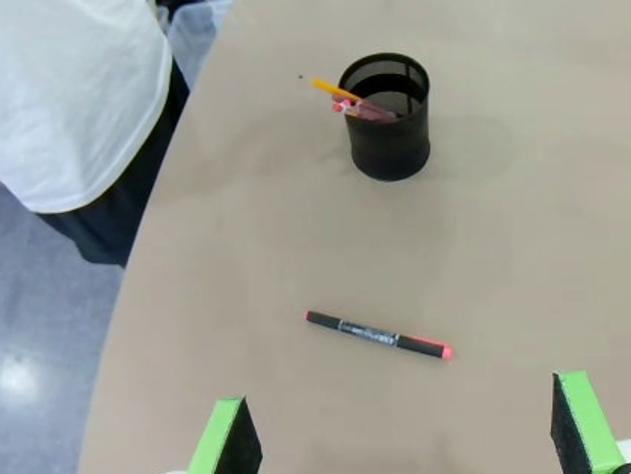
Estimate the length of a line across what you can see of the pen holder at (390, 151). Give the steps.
True size ≈ 12.4 cm
Edge pixels: (378, 55), (401, 178)
Size in the image = sqrt((401 - 378)^2 + (178 - 55)^2) = 125 px
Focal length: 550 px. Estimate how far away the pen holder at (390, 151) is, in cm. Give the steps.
Depth = focal length * true size / size in the image = 550 * 12.4 / 125 = 54.6 cm
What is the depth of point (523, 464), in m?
0.436
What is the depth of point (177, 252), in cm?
53.4
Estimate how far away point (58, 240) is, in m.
1.626
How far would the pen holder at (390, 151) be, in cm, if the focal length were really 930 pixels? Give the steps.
Depth = focal length * true size / size in the image = 930 * 12.4 / 125 = 92.3 cm
